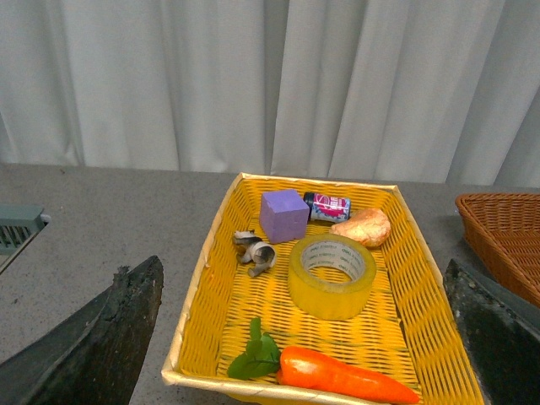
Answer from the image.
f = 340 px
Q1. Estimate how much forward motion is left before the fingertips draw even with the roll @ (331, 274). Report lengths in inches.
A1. 11.4 in.

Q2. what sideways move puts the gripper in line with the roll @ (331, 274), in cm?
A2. Right 7.8 cm.

